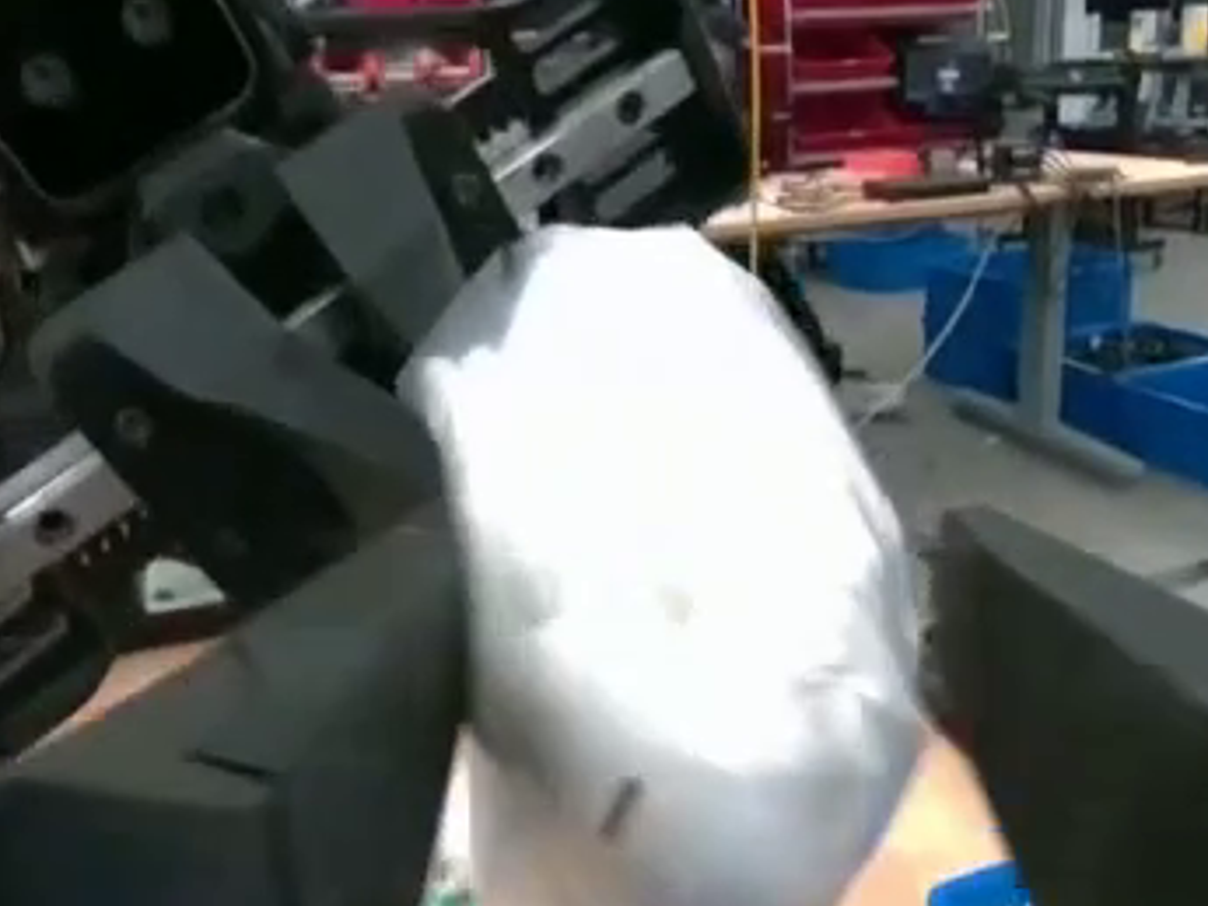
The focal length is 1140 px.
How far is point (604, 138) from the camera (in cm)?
21.1
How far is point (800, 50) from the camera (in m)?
4.737
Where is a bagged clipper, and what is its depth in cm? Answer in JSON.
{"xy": [688, 557], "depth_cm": 9.1}
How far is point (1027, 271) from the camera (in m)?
3.051
